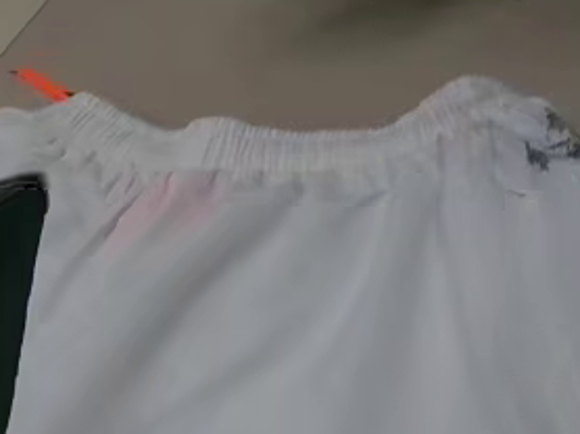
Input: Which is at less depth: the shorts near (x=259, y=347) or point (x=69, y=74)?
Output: The shorts near (x=259, y=347).
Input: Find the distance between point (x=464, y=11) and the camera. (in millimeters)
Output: About 419 mm.
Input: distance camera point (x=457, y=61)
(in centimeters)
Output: About 39.2 cm.
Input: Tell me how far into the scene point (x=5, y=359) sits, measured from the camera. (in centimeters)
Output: About 8.6 cm.
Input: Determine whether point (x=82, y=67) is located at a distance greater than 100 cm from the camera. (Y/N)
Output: N.
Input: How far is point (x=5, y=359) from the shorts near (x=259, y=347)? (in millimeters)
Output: About 209 mm.
